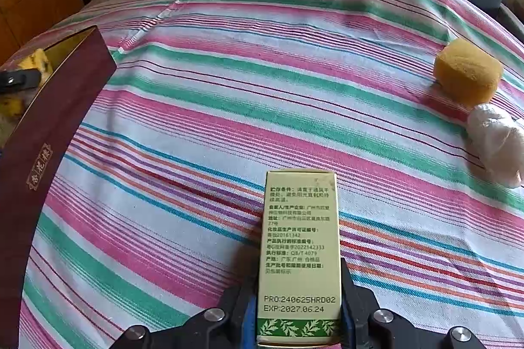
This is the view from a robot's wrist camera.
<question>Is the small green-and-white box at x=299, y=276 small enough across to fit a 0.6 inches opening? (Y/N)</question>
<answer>N</answer>
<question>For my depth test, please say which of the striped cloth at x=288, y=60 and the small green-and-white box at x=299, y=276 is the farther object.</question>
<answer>It's the striped cloth.</answer>
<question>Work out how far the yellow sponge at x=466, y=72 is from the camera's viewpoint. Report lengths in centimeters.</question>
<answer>16.2 centimeters from the camera.</answer>
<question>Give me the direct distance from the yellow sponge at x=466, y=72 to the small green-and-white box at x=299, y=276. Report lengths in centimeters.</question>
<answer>Close to 19.9 centimeters.</answer>
